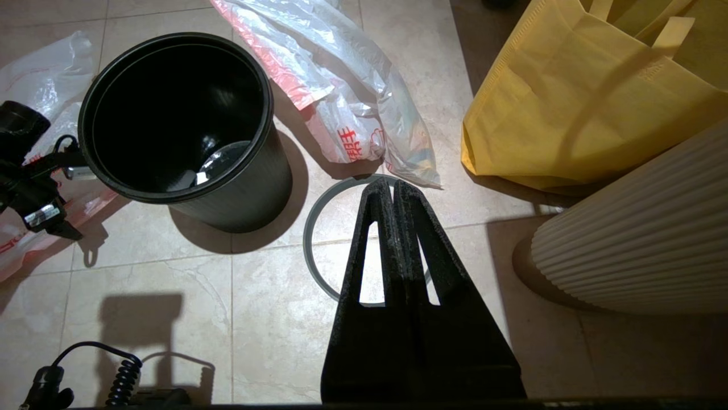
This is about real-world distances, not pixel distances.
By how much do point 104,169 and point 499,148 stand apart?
1.906 ft

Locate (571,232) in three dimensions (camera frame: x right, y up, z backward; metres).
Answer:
(0.269, -0.034, -0.467)

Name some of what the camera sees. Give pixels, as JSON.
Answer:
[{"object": "hoop", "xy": [310, 228]}]

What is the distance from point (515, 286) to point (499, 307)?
0.050 meters

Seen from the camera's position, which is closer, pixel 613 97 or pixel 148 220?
pixel 613 97

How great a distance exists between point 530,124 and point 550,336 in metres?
0.372

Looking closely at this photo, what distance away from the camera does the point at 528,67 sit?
0.487m

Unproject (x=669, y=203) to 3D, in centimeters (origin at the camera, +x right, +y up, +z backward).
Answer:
(27.4, 0.2, -32.0)

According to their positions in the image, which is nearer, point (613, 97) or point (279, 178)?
point (613, 97)

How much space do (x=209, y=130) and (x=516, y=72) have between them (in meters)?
0.543

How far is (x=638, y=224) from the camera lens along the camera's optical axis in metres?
0.356

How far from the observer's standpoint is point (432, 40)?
804 millimetres

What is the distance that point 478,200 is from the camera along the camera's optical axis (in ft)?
2.307

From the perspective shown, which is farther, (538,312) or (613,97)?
(538,312)

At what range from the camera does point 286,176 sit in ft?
2.171

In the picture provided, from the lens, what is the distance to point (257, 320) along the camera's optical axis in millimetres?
642

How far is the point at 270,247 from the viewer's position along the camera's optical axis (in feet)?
2.243

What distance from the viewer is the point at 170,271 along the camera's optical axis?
67.4 centimetres
